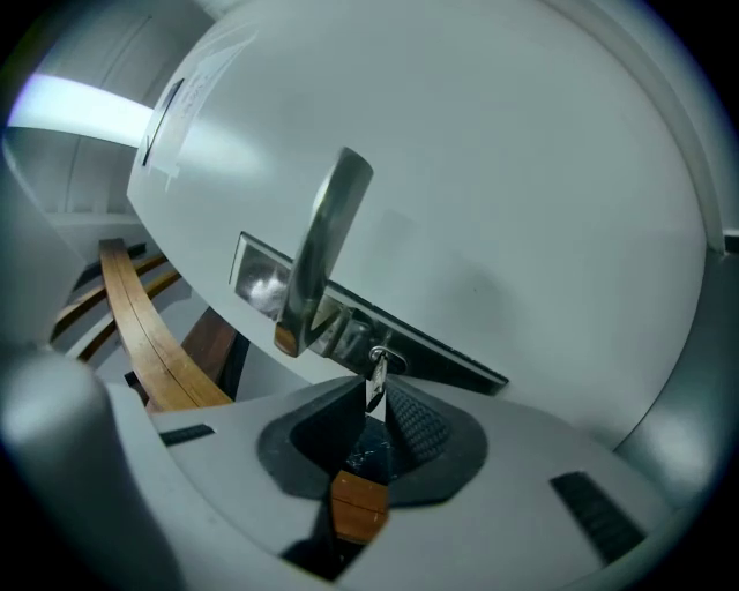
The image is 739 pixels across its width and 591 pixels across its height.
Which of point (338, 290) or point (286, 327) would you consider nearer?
point (286, 327)

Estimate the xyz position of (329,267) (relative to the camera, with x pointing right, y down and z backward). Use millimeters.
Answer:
(-24, -15, -99)

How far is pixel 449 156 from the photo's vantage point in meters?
0.114

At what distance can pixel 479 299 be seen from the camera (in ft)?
0.444

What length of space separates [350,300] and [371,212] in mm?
76

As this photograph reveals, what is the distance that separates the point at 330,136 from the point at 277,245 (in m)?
0.115

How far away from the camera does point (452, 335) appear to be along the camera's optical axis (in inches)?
5.76

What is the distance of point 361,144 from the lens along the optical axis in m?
0.124

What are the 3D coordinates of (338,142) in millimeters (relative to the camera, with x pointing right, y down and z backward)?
(-29, -136, -127)

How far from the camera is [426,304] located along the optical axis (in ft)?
0.476

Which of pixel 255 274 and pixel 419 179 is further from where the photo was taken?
pixel 255 274

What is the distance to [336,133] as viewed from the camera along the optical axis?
12.5 cm

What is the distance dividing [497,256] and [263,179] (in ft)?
0.772

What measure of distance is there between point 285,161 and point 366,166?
0.123m

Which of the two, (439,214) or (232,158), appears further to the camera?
(232,158)

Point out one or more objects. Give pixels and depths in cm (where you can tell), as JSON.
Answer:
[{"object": "keyhole", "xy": [385, 357], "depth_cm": 15.3}, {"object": "key", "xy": [375, 379]}]

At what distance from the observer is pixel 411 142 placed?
117 millimetres

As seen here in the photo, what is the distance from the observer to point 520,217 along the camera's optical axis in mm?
113
